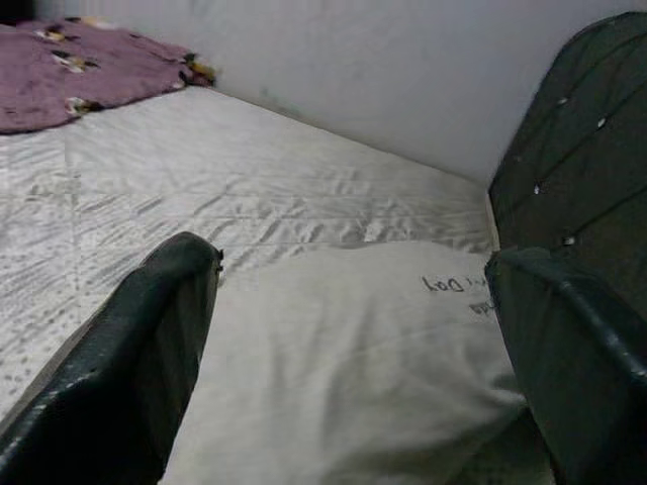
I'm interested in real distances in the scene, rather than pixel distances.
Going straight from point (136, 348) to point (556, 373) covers 2.8 inches.
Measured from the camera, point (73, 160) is 33.3 inches away.
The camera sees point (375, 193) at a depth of 42.8 inches.
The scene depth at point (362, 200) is 40.6 inches.
